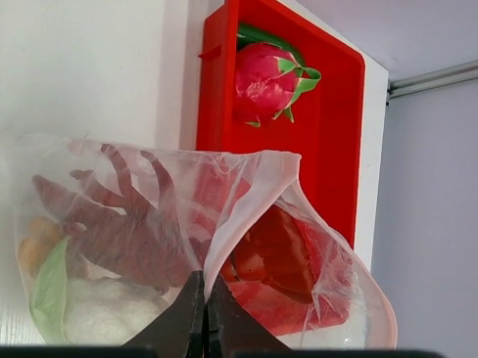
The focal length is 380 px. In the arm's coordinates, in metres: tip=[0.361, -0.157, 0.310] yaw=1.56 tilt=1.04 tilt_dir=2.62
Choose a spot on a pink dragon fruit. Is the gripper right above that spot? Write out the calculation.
Pink dragon fruit: at (269, 83)
Spot straight below the gripper: (27, 250)
Error right in the image ≈ 0.257 m
Error up in the image ≈ 0.202 m
Image right, in the arm's axes = (cos(yaw), sin(yaw)) = (cos(1.56), sin(1.56)) = (0.011, 1.000)
Image up, in the arm's axes = (-sin(yaw), cos(yaw)) = (-1.000, 0.011)
Move = error right * image right + error up * image up = 0.257 * (0.011, 1.000) + 0.202 * (-1.000, 0.011) = (-0.199, 0.259) m
Target = tip + move = (0.361, -0.157) + (-0.199, 0.259) = (0.162, 0.102) m
Length of the move = sqrt((-0.199)^2 + 0.259^2) = 0.327 m
Lined up (within 0.02 m)? 0.327 >= 0.02, so no
